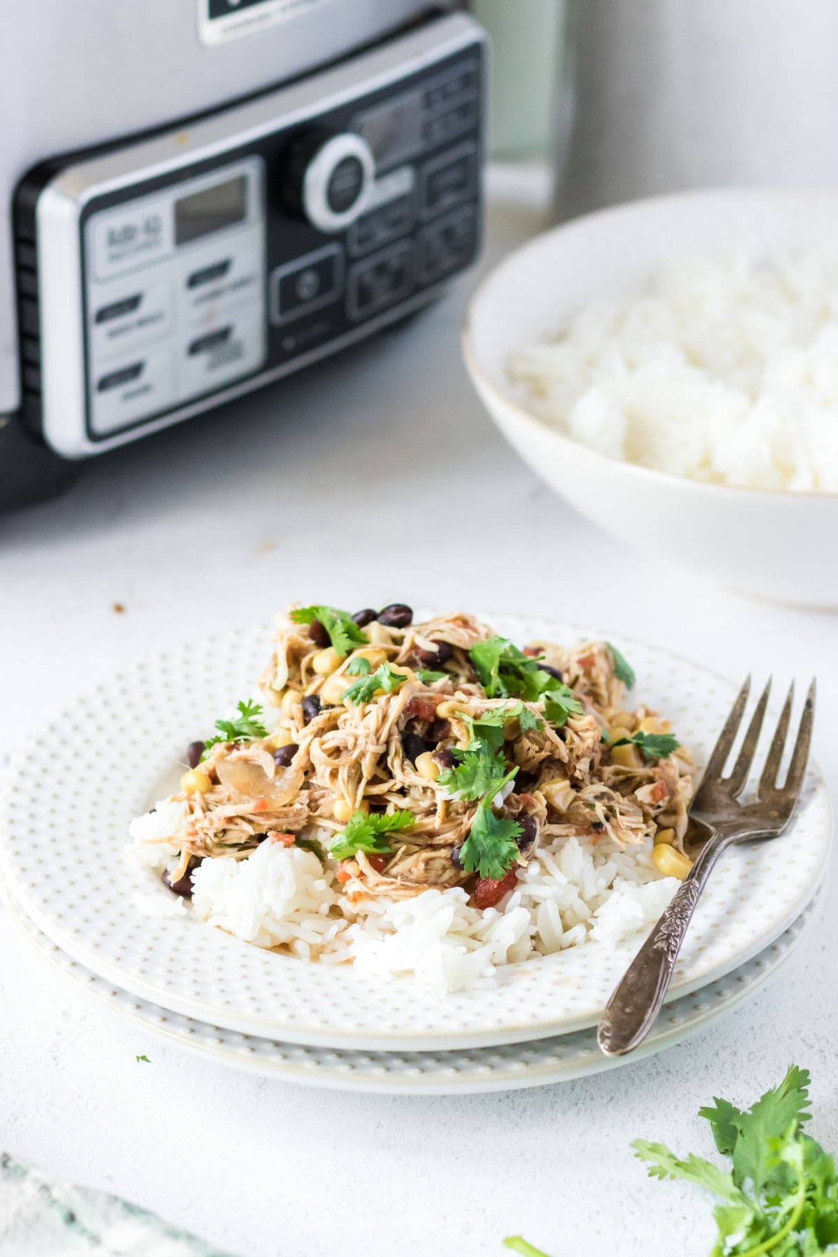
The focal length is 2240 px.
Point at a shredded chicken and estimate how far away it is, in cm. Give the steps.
Pixel: (424, 747)
Edges: (197, 766), (684, 751)
Size in pixels = √((684 − 197)² + (766 − 751)²) = 487 px
True size ≈ 14.8 cm
Depth = focal length × true size / size in pixels = 2240 × 14.8 / 487 = 68.1 cm
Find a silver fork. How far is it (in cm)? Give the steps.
Pixel: (718, 839)
Edges: (608, 1054), (812, 684)
Size in pixels = √((812 − 608)² + (1054 − 684)²) = 423 px
True size ≈ 12.7 cm
Depth = focal length × true size / size in pixels = 2240 × 12.7 / 423 = 67.3 cm
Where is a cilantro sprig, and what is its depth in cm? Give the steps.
Pixel: (484, 788)
Edges: (474, 722), (495, 879)
Size in pixels = √((495 − 474)² + (879 − 722)²) = 158 px
True size ≈ 4.6 cm
Depth = focal length × true size / size in pixels = 2240 × 4.6 / 158 = 65.2 cm
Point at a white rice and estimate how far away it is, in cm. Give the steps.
Pixel: (429, 917)
Edges: (131, 850), (658, 914)
Size in pixels = √((658 − 131)² + (914 − 850)²) = 531 px
True size ≈ 15.4 cm
Depth = focal length × true size / size in pixels = 2240 × 15.4 / 531 = 65.0 cm
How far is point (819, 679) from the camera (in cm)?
83.3
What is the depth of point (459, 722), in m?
0.676
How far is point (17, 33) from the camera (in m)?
0.778
